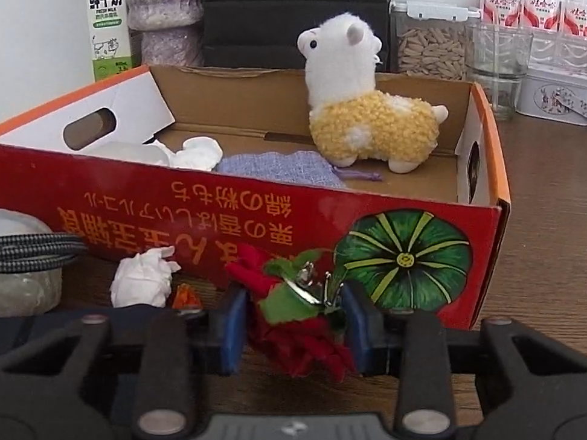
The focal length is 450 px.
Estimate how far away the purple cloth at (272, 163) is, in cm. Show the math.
Actual span ≈ 8.6 cm
Edges: (222, 159), (334, 170)
Span in pixels = √((334 - 222)² + (170 - 159)²) = 113 px
Distance = focal length × actual span / span in pixels = 450 × 8.6 / 113 = 34.2 cm
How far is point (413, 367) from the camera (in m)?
0.07
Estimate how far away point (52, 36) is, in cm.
79.5
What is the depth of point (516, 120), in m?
0.50
